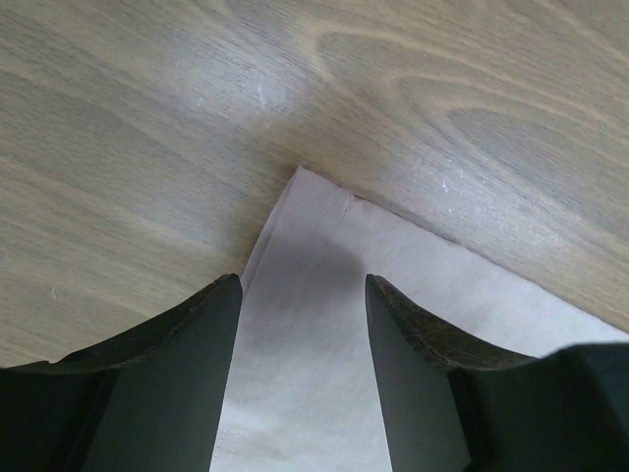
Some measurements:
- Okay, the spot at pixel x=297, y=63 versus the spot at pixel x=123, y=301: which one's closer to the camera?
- The spot at pixel x=297, y=63.
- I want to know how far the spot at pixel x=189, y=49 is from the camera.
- 14.0 cm.
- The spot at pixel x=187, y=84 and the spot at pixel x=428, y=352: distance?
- 12.6 cm.
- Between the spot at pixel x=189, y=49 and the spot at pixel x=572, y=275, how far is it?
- 18.2 cm.
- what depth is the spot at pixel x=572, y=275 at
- 16.7 cm.
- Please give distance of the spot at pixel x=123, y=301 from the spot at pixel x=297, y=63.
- 12.1 cm.
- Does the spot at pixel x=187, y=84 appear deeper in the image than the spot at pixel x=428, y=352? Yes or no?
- Yes.
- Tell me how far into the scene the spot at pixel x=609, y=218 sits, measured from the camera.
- 16.1 cm.
